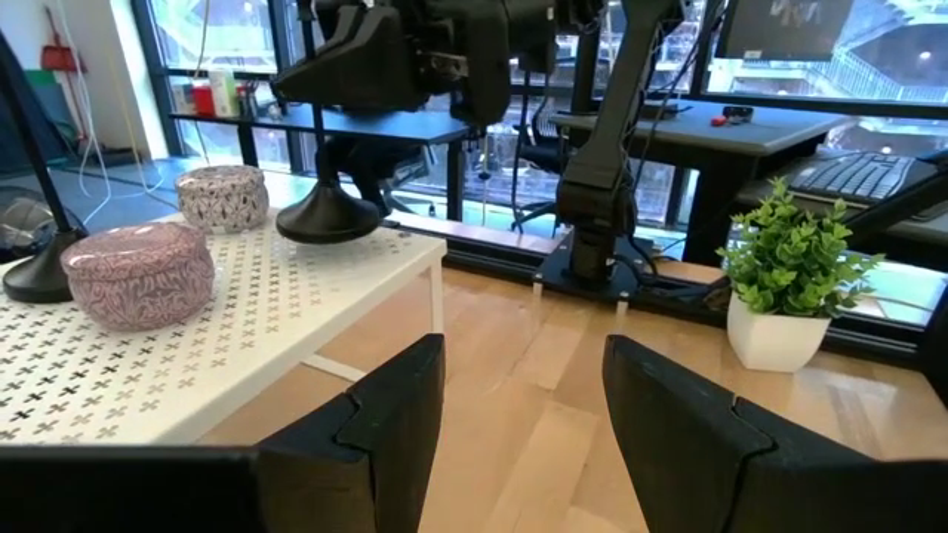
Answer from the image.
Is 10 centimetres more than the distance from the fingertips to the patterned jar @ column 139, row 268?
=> no
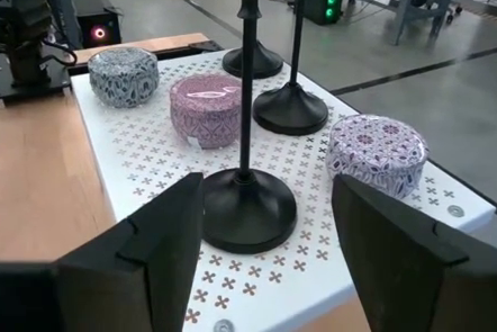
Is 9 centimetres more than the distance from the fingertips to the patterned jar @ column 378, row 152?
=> no
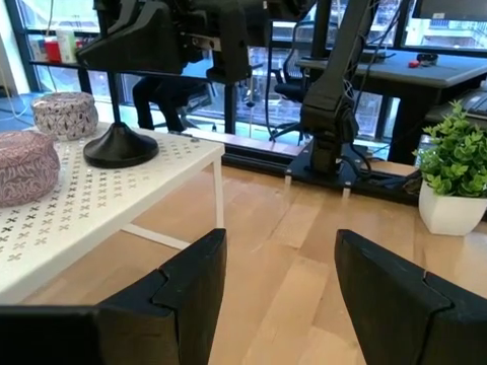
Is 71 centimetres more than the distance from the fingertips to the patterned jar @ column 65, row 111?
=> yes
